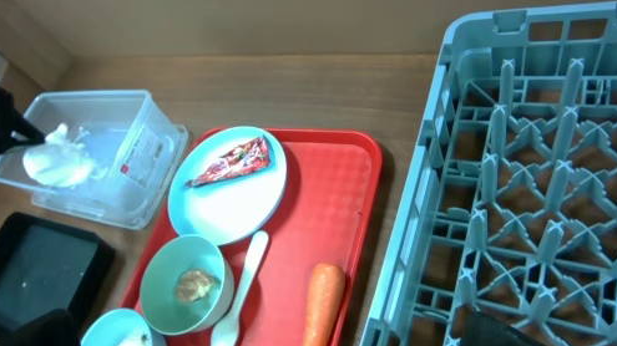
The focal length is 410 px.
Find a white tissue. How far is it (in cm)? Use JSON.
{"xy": [57, 162], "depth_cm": 56.3}
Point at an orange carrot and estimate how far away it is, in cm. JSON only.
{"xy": [327, 284], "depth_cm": 40.8}
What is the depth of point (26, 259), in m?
0.686
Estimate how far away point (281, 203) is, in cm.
51.8
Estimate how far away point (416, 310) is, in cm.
38.1
